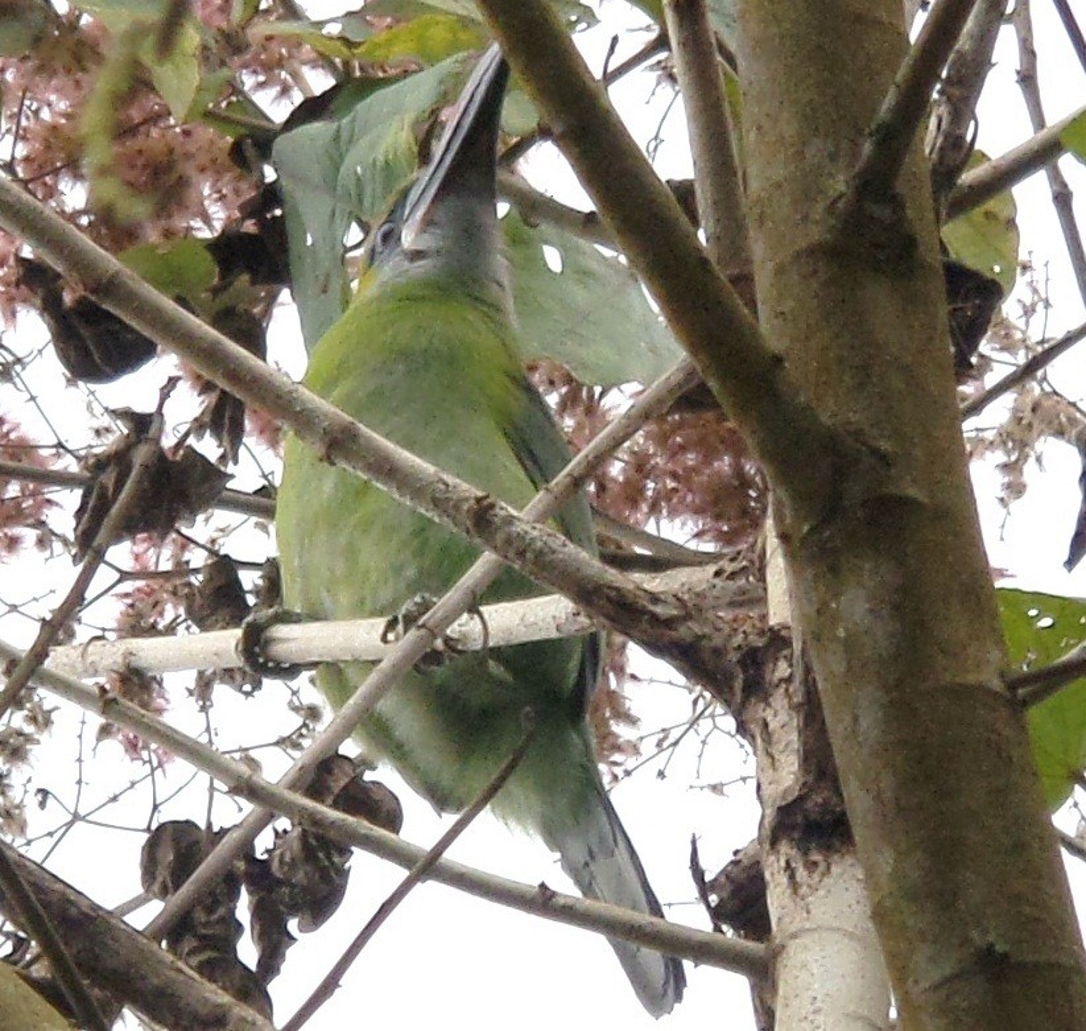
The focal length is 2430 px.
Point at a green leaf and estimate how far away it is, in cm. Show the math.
Pixel: (351, 180)
Edges: (304, 335), (457, 56)
Size in the image = √((457 - 304)² + (335 - 56)²) = 318 px
Physical size ≈ 9.6 cm
Distance from the camera = focal length · physical size / size in the image = 2430 · 9.6 / 318 = 73.4 cm
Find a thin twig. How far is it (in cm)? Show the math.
Pixel: (374, 631)
Edges: (52, 668), (759, 589)
Size in the image = √((759 - 52)² + (668 - 589)²) = 711 px
Physical size ≈ 18.4 cm
Distance from the camera = focal length · physical size / size in the image = 2430 · 18.4 / 711 = 62.9 cm
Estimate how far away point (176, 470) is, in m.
0.687
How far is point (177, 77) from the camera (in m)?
0.679
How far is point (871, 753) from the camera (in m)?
0.412
